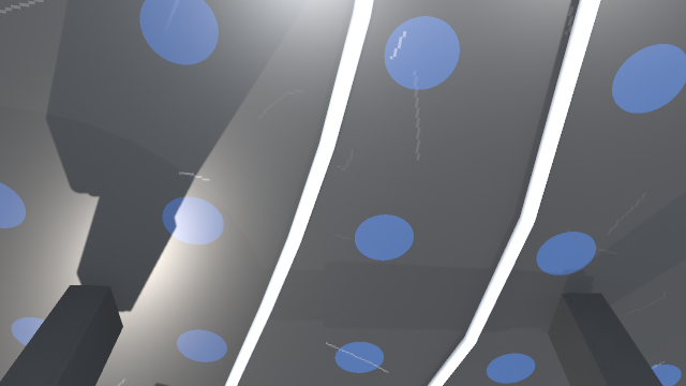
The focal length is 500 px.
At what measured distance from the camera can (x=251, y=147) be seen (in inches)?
3.88

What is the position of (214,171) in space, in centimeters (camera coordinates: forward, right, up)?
(10.2, -2.6, 0.4)

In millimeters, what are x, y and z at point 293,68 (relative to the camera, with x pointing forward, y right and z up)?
(89, -9, 22)

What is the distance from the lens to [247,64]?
8.9 centimetres

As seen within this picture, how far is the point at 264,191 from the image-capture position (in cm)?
10.4

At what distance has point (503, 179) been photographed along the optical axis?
0.103 m

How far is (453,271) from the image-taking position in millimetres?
117

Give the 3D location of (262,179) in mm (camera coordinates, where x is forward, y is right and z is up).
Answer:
(103, -17, 3)

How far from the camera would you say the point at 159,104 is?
9.3 cm

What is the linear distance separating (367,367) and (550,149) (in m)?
0.078

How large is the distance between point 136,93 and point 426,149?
5.6cm

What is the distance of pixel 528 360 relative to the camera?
0.446 ft

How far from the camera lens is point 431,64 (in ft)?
0.292

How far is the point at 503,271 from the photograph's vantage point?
113 mm

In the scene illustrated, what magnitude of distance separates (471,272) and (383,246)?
23 mm
